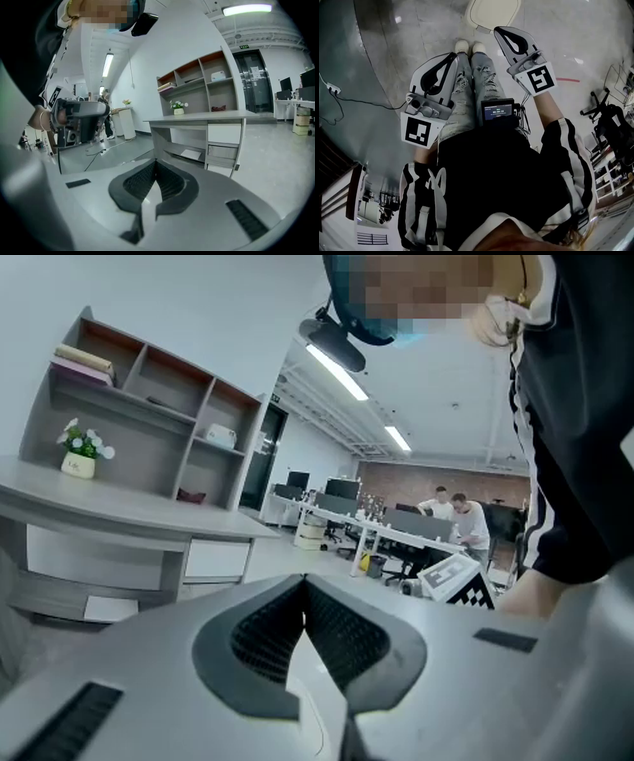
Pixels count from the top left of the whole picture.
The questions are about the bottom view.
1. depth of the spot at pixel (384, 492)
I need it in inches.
Depth: 208.0 inches.
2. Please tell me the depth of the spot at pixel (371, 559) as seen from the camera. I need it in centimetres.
Close to 298.7 centimetres.
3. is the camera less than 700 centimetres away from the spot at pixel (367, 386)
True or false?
True
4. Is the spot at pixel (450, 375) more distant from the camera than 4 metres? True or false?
False
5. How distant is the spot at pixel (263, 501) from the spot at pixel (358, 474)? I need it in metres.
The distance is about 3.067 metres.
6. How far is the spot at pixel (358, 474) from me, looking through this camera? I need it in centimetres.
It's 583.3 centimetres away.
